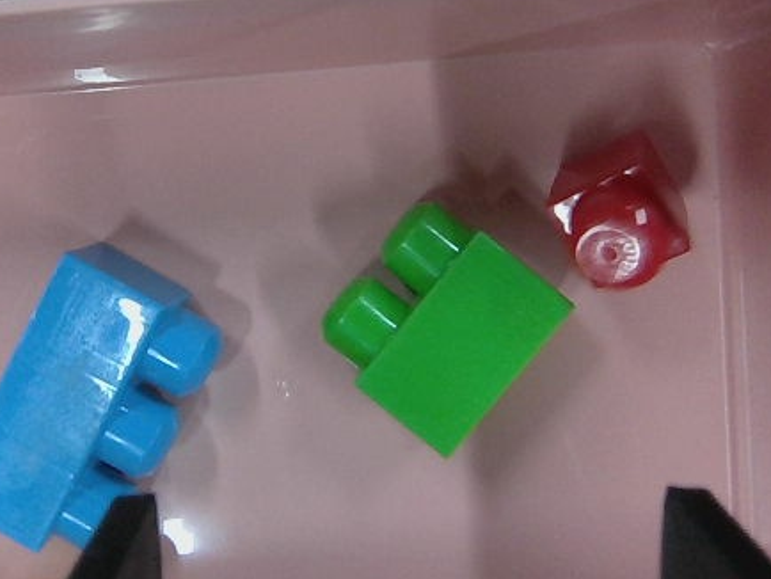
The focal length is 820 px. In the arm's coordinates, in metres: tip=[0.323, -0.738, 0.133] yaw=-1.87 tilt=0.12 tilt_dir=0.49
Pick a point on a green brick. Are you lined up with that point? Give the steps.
Green brick: at (441, 357)
Where the gripper would land: (411, 395)
Offset right in the image ~ 0.009 m
Offset up in the image ~ 0.012 m
Image right, in the arm's axes = (cos(yaw), sin(yaw)) = (cos(-1.87), sin(-1.87)) = (-0.295, -0.956)
Image up, in the arm's axes = (-sin(yaw), cos(yaw)) = (0.956, -0.295)
Move = offset right * image right + offset up * image up = 0.009 * (-0.295, -0.956) + 0.012 * (0.956, -0.295) = (0.009, -0.012) m
Goal = tip + move = (0.323, -0.738) + (0.009, -0.012) = (0.332, -0.750) m
Length of the move = sqrt(0.009**2 + (-0.012)**2) = 0.015 m
Lined up (within 0.02 m)? 0.015 < 0.02, so yes
